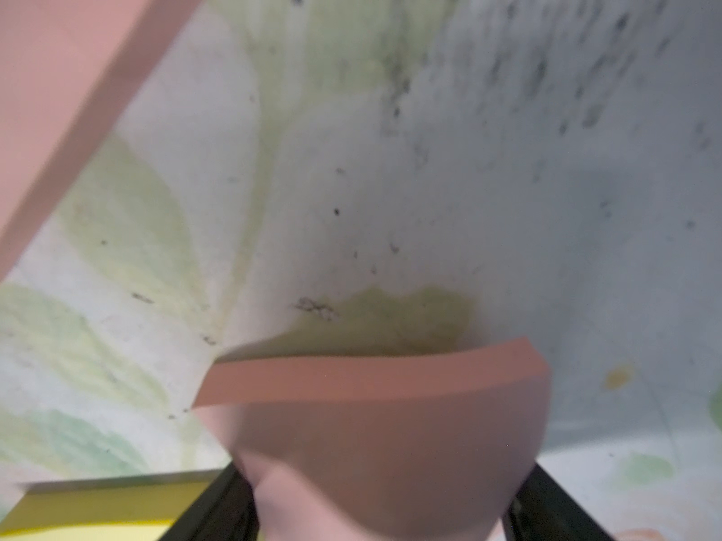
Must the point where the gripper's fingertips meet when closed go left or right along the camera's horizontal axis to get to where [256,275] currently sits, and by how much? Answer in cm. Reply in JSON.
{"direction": "left", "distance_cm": 3.2}

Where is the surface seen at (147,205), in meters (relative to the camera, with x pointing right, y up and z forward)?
(-0.043, 0.012, 0.063)

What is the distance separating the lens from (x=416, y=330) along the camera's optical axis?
2.89 inches

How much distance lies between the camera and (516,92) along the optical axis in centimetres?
5.2

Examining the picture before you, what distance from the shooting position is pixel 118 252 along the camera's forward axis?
67mm

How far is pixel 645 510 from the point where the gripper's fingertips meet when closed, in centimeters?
10.2

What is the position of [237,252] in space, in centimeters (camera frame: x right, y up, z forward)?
(-2.6, 0.3, 6.6)

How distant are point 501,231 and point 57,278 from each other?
98 mm

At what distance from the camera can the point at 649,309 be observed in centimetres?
6.9

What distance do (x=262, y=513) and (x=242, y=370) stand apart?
37 mm

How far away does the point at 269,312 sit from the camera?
7.2 cm

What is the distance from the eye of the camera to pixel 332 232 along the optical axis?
0.06 meters

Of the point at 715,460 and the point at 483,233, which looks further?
the point at 715,460

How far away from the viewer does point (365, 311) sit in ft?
0.23

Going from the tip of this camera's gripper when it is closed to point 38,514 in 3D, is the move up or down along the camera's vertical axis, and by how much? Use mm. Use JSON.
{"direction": "down", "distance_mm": 21}

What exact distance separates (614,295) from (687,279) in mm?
16

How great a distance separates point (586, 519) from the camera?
64 millimetres

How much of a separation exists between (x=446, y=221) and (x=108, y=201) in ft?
0.22

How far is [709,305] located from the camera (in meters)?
0.07

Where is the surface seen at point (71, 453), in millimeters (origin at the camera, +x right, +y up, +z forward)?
(-91, -54, 98)

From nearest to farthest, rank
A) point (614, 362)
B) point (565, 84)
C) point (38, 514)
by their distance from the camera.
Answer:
1. point (565, 84)
2. point (614, 362)
3. point (38, 514)

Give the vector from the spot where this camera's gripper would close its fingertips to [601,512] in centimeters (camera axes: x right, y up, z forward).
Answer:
(8.1, -3.0, 1.4)

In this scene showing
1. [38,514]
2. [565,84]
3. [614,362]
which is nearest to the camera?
[565,84]

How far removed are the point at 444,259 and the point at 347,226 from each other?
0.02 m

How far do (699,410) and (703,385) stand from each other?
0.01m

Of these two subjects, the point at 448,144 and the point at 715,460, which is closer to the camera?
the point at 448,144
